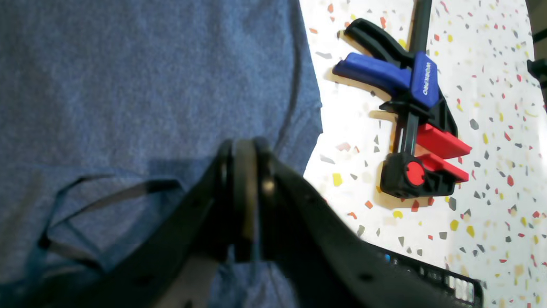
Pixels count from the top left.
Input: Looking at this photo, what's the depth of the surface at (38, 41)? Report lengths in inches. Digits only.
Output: 7.0
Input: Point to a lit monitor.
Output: Can't see any lit monitor
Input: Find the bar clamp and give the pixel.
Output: (408, 112)
